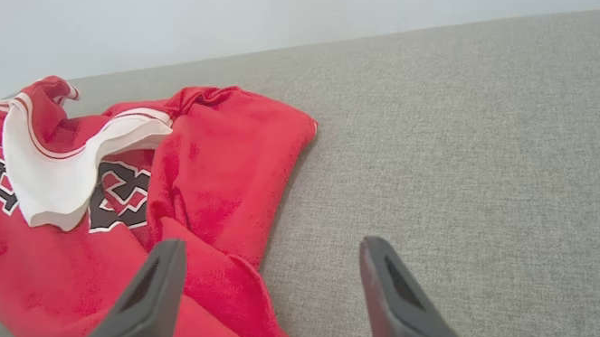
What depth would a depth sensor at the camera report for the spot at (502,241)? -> 19.5 cm
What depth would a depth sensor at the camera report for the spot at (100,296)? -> 22.4 cm
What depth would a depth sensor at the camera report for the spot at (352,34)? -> 58.7 cm
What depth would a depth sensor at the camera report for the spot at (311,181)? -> 25.6 cm
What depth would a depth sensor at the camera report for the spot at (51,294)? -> 22.7 cm
